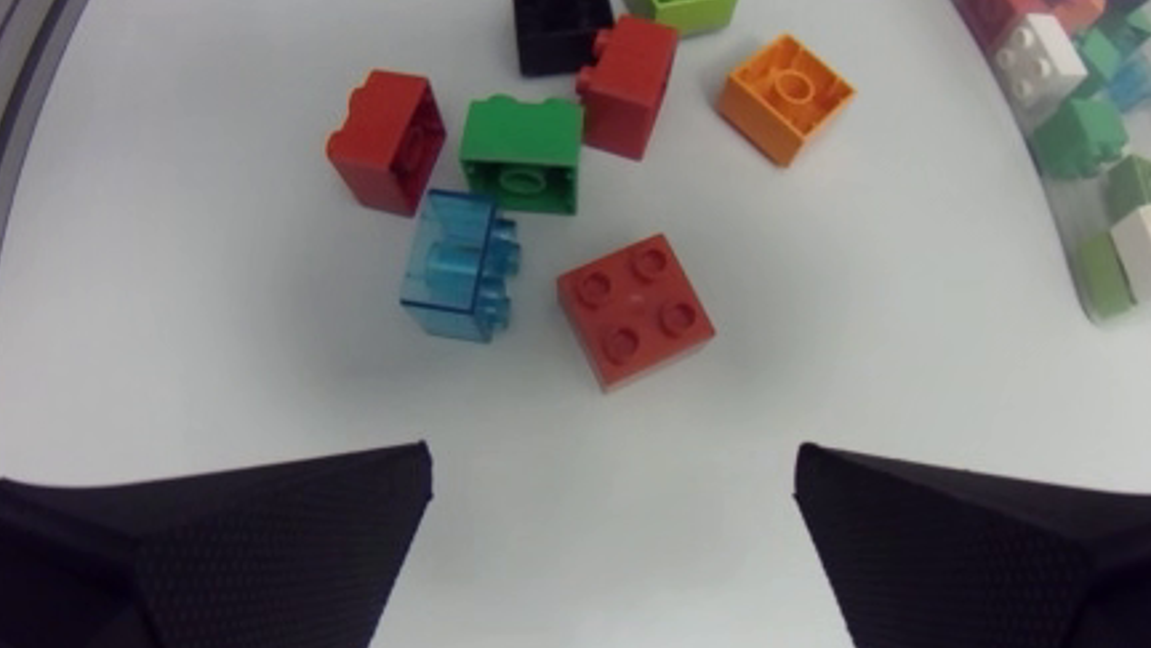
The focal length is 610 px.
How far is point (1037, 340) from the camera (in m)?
0.18
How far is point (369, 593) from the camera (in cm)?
8.7
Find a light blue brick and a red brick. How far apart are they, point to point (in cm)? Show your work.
Light blue brick: at (462, 268), depth: about 14.4 cm
Red brick: at (640, 313), depth: about 15.6 cm
Difference across the image: about 4.5 cm
Depth difference = 15.6 - 14.4 = 1.2 cm
Distance = sqrt(difference across the image^2 + depth difference^2) = sqrt(4.5^2 + 1.2^2) = 4.7 cm
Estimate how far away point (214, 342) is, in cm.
16.2
